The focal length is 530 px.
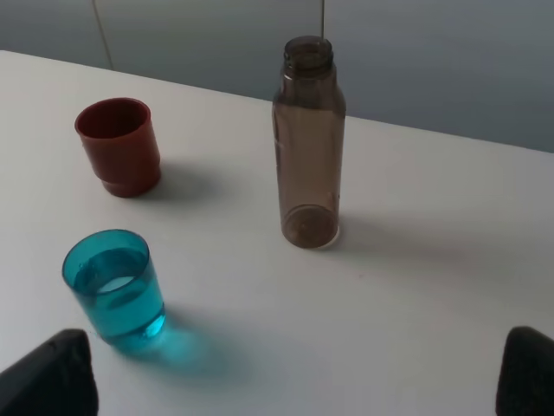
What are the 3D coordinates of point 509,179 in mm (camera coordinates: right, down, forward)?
(271, -35, 627)

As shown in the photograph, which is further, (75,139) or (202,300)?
(75,139)

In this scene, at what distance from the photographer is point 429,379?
45.3 centimetres

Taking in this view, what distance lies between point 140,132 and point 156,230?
0.11 meters

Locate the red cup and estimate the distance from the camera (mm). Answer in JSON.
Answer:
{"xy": [119, 146], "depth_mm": 568}

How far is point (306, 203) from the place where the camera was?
20.21 inches

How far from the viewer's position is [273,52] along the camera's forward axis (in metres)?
0.87

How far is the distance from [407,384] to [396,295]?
0.09m

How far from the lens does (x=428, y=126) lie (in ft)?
2.75

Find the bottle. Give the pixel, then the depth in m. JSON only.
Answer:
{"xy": [309, 147], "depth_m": 0.460}

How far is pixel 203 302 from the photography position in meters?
0.51

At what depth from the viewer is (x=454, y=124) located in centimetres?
81.8

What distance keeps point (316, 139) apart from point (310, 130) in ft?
0.04

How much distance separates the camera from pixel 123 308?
1.407ft

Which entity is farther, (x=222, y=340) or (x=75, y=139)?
(x=75, y=139)

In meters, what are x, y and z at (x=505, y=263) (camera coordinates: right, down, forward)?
(0.229, 0.055, 0.539)

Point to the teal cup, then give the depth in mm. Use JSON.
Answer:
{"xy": [115, 290], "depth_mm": 413}

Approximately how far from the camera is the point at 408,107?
0.82 m

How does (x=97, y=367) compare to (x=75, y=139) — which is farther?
(x=75, y=139)

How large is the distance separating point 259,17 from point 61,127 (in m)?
0.35
